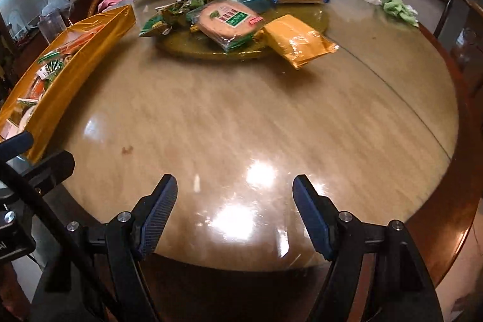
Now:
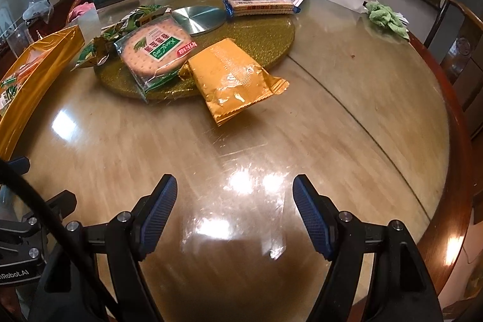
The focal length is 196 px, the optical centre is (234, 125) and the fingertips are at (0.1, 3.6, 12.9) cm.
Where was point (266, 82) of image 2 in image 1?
[323, 44]
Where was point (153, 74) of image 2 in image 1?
[232, 36]
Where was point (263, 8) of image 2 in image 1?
out of view
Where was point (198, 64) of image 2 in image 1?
[272, 29]
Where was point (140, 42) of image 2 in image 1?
[214, 13]
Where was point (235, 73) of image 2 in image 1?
[302, 35]
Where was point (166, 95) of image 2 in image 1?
[240, 55]
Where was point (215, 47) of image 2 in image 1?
[281, 20]
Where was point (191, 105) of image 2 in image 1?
[258, 65]
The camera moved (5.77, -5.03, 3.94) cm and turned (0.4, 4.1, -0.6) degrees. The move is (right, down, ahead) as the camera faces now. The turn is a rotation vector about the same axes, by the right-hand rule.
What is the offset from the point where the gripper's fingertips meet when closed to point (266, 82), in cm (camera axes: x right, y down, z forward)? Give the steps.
In image 1: (323, 44)
Lens distortion: too large to triangulate
Estimated depth ≈ 14.8 cm
Right of the camera = (x - centre x) × depth / focal length = (266 - 234) × 14.8 / 196 = 2.4 cm
Down from the camera = (y - centre y) × depth / focal length = (82 - 125) × 14.8 / 196 = -3.2 cm
Offset = (right, down, depth) - fingertips = (2.4, -3.2, 14.8) - (0.1, 3.6, 12.9) = (2.3, -6.8, 1.9) cm
Between the fingers? no
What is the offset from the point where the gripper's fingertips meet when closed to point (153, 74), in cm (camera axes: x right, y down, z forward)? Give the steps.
In image 1: (232, 36)
Lens distortion: too large to triangulate
Estimated depth ≈ 16.3 cm
Right of the camera ≈ -7.4 cm
Down from the camera ≈ -4.6 cm
Offset = (right, down, depth) - fingertips = (-7.4, -4.6, 16.3) - (0.1, 3.6, 12.9) = (-7.5, -8.2, 3.4) cm
Between the fingers? no
